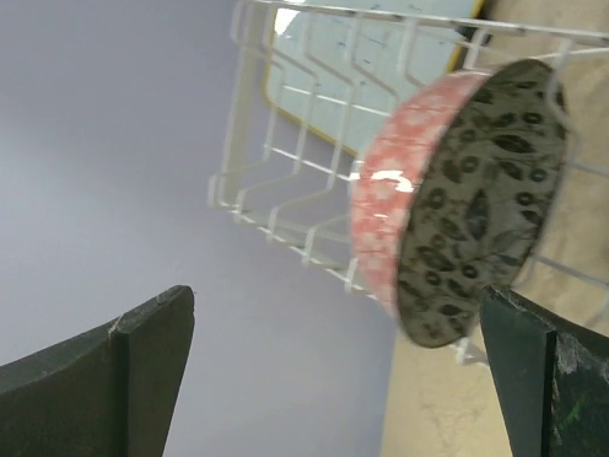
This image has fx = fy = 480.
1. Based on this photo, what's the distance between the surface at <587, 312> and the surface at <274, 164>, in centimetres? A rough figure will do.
45
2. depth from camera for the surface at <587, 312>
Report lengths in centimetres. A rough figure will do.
23
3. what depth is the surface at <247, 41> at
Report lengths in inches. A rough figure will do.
14
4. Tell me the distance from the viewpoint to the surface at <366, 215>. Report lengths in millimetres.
171
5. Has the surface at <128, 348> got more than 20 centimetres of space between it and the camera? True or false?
false
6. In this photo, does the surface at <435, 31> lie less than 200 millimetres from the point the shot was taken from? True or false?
false
